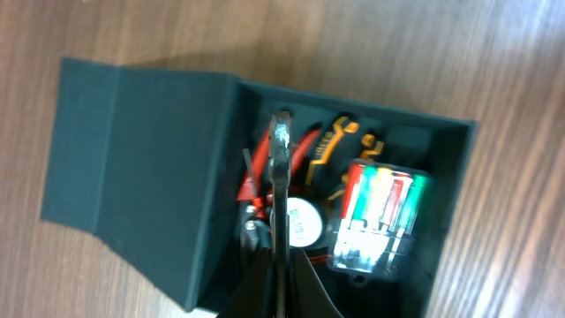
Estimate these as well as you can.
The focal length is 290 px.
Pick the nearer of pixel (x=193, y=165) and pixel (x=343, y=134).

Pixel (x=193, y=165)

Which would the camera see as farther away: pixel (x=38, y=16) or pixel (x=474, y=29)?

Pixel (x=38, y=16)

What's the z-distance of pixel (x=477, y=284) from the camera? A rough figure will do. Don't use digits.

Twenty-eight centimetres

